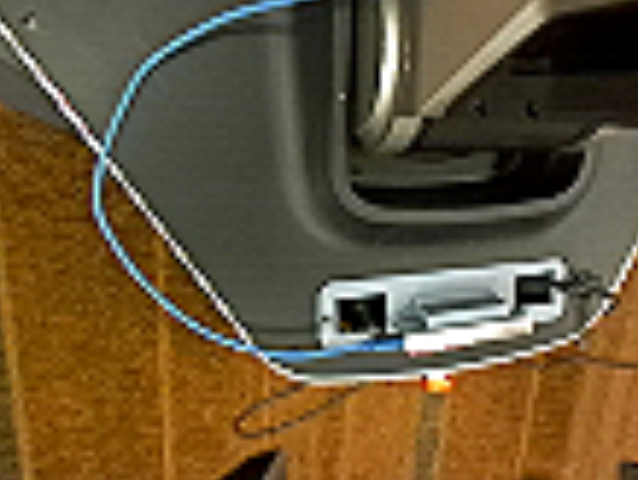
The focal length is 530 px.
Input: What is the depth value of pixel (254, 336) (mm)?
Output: 390
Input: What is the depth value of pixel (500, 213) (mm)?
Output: 392
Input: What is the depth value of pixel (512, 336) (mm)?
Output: 447
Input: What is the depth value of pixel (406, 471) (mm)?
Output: 928
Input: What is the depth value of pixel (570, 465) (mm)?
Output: 1050
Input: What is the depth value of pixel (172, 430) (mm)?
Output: 779
